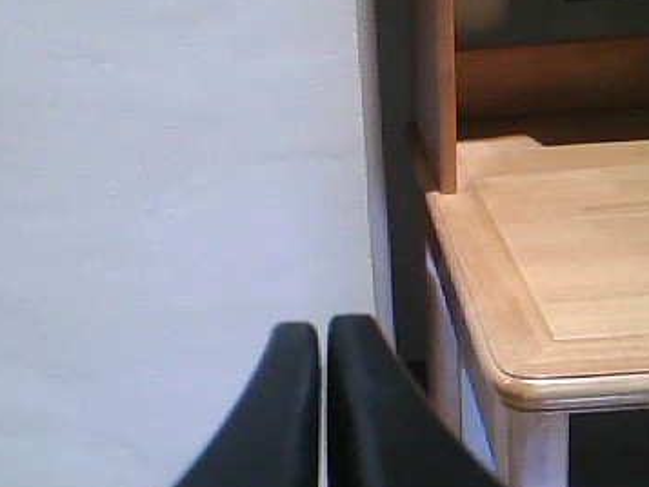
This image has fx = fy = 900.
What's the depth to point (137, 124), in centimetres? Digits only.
77.7
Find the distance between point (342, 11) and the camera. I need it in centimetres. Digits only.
73.5
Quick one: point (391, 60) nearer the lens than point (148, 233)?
no
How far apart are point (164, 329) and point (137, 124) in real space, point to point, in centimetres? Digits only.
20.5
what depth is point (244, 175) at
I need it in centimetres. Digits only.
79.9
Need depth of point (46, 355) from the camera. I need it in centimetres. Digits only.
87.5
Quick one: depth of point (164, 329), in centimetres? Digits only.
86.5
